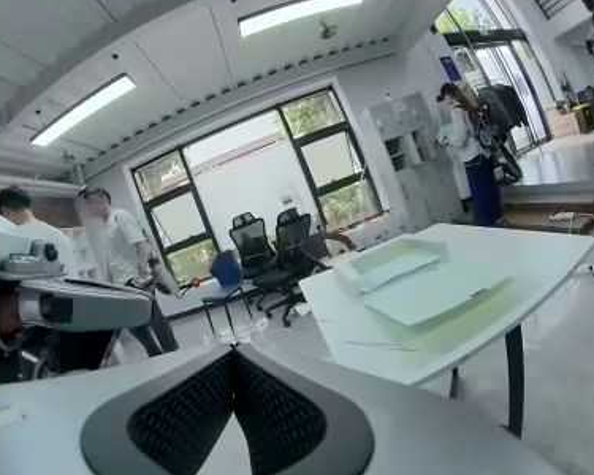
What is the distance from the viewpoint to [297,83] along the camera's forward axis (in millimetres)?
3204

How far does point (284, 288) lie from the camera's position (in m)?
2.450

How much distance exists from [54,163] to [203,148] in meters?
2.344

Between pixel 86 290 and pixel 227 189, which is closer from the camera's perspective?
pixel 86 290

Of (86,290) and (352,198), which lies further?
(352,198)

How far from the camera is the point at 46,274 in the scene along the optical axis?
0.139 m

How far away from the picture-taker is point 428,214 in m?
3.160

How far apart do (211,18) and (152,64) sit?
29.44 inches

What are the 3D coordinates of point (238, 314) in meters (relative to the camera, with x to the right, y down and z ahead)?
(-0.699, 0.962, 2.825)

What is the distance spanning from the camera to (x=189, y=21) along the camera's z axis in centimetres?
148.2

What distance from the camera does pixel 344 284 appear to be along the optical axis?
818 millimetres

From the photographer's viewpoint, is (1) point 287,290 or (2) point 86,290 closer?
(2) point 86,290

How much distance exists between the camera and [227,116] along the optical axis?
314.5 cm

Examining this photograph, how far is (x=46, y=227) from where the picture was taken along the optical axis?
82.4 cm

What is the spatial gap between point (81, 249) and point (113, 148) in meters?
1.731

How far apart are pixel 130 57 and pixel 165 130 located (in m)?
1.509

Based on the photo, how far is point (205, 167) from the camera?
344.5cm

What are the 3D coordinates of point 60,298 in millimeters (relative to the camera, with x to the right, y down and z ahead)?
(-160, 46, 113)

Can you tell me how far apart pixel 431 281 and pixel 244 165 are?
3.340 m

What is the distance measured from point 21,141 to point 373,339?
11.801ft

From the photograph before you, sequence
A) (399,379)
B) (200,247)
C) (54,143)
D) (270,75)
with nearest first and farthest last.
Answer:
(399,379), (54,143), (270,75), (200,247)

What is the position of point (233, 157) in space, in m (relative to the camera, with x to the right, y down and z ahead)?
(-0.951, -1.252, 3.490)

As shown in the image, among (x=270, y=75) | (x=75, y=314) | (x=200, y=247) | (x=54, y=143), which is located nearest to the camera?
(x=75, y=314)
